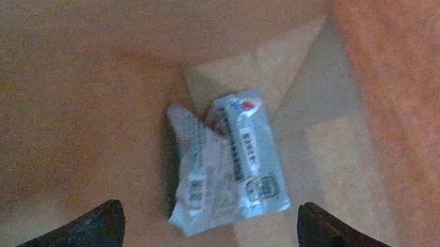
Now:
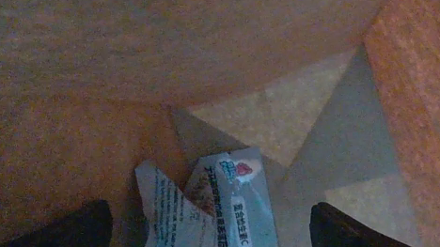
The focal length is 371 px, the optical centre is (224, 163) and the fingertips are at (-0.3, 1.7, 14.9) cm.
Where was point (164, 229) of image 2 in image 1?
[193, 150]
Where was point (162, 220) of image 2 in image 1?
[190, 144]
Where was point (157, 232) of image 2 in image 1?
[188, 152]
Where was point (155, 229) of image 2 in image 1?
[186, 150]
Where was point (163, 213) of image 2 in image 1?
[190, 139]
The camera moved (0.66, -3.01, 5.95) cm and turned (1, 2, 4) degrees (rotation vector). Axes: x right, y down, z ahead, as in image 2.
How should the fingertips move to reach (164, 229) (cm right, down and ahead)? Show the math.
Match in image 1: (193, 150)
Lens distortion: small
With the camera's turn undone = (193, 150) rotated by (-1, -2, -4) degrees = (179, 159)
Disparity in y = 159 - 229 = -70 px
Pixels from centre = 159 - 163 = -4 px
Depth = (focal length * move down - pixels from centre * move ahead) / disparity = (371 * (-3.01) - (-4) * 5.95) / (-70) = (-1116.71 - (-23.8)) / (-70) = -1092.91 / (-70) = 15.6 cm
Right of the camera = (x - centre x) * depth / focal length = (164 - 224) * 15.6 / 371 = -2.5 cm
Down from the camera = (y - centre y) * depth / focal length = (229 - 163) * 15.6 / 371 = 2.8 cm
From the fingertips = (right, down, depth) - fingertips = (-2.5, 2.8, 15.6) - (-0.3, 1.7, 14.9) = (-2.2, 1.1, 0.7) cm
Between the fingers? maybe
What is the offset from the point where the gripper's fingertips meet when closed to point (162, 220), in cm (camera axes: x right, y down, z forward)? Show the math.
Match in image 1: (190, 144)
Lens distortion: small
With the camera's turn undone = (190, 144) rotated by (-1, -2, -4) degrees = (176, 153)
Disparity in y = 153 - 220 = -67 px
Pixels from centre = 153 - 163 = -10 px
Depth = (focal length * move down - pixels from centre * move ahead) / disparity = (371 * (-3.01) - (-10) * 5.95) / (-67) = (-1116.71 - (-59.5)) / (-67) = -1057.21 / (-67) = 15.8 cm
Right of the camera = (x - centre x) * depth / focal length = (162 - 224) * 15.8 / 371 = -2.6 cm
Down from the camera = (y - centre y) * depth / focal length = (220 - 163) * 15.8 / 371 = 2.4 cm
From the fingertips = (right, down, depth) - fingertips = (-2.6, 2.4, 15.8) - (-0.3, 1.7, 14.9) = (-2.3, 0.7, 0.9) cm
Between the fingers? maybe
